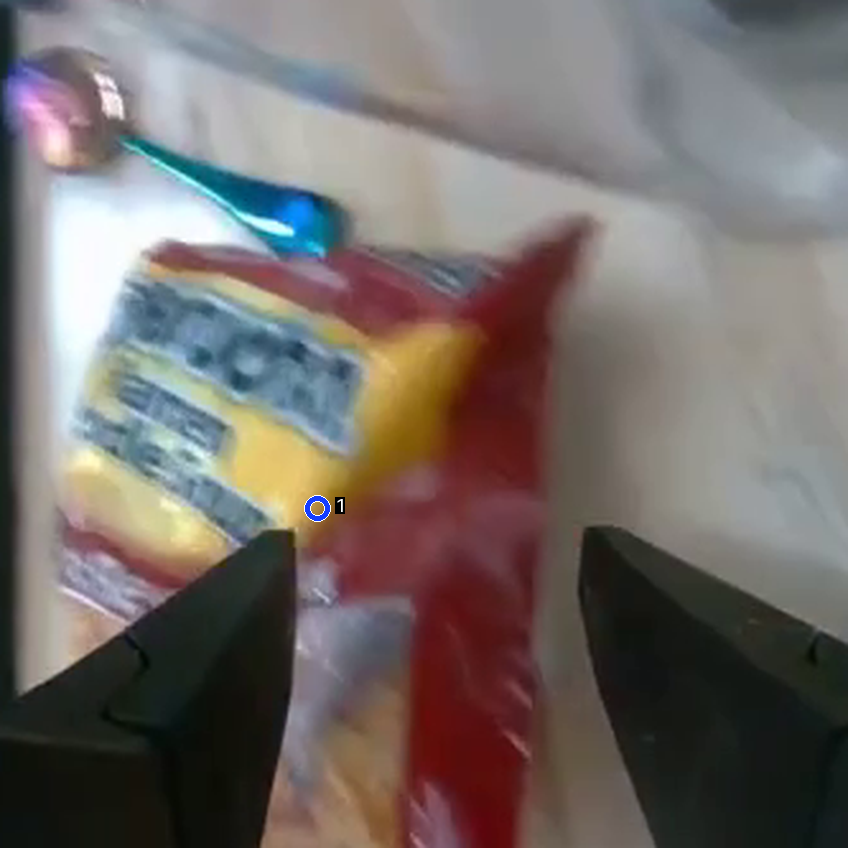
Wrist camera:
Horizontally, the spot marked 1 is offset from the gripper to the left.
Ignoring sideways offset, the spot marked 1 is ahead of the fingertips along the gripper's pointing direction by 0.008 m.
